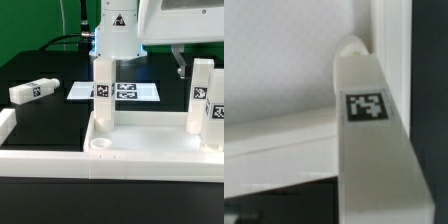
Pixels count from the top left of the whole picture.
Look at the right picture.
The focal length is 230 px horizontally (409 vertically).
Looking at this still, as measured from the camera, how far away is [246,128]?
20.6 cm

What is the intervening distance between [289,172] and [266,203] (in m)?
0.053

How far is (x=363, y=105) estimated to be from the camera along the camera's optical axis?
12.1 centimetres

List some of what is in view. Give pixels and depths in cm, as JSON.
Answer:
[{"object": "tray", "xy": [256, 55], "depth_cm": 20.5}]

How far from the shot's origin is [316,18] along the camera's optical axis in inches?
7.92

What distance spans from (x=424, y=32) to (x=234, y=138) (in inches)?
6.91

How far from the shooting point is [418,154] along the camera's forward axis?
0.230 m

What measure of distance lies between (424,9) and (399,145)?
5.28 inches

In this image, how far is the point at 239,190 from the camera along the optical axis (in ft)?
0.648

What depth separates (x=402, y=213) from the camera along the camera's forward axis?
3.00 inches

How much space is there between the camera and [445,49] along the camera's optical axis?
0.211 metres

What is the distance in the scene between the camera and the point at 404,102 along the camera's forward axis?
0.619 ft

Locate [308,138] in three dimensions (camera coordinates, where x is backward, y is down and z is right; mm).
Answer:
(-192, 13, -24)

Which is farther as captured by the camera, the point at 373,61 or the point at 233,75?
the point at 233,75

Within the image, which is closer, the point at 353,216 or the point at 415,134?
the point at 353,216

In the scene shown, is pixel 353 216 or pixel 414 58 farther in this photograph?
pixel 414 58

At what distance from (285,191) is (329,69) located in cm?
8.5

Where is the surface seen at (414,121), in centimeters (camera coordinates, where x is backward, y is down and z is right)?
(-22.3, 0.5, 7.8)
